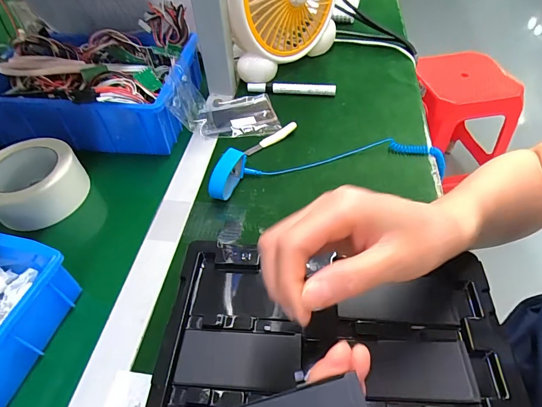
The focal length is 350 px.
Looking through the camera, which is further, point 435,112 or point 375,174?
point 435,112

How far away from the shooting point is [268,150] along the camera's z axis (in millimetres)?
488

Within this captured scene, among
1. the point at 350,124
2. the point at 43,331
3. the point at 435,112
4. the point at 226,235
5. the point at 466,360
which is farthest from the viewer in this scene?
the point at 435,112

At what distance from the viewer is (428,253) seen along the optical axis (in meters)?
0.204

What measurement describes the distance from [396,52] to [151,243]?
0.541 meters

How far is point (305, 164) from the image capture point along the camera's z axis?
46.1 cm

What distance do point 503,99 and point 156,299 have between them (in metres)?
1.147

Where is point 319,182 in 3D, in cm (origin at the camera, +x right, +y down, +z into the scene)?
(6.1, -2.7, 44.7)

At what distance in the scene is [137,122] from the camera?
1.469ft

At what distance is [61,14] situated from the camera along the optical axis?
0.574 metres

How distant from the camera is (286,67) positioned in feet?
1.986

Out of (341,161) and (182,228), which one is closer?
(182,228)

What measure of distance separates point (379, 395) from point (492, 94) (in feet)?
3.538

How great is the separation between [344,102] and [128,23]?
0.376m

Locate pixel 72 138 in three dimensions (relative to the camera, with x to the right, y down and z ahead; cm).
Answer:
(-27.9, -9.1, 49.1)

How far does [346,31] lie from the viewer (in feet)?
2.163

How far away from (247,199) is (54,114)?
0.925ft

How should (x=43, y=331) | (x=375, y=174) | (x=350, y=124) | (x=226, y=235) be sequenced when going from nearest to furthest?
(x=43, y=331) → (x=226, y=235) → (x=375, y=174) → (x=350, y=124)

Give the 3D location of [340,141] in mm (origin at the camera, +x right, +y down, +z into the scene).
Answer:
(96, -86, 488)

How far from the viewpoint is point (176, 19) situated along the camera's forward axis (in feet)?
1.682

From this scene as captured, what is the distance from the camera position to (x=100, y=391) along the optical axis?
0.296 meters

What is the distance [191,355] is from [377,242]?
18.6cm

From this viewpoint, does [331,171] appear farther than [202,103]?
No
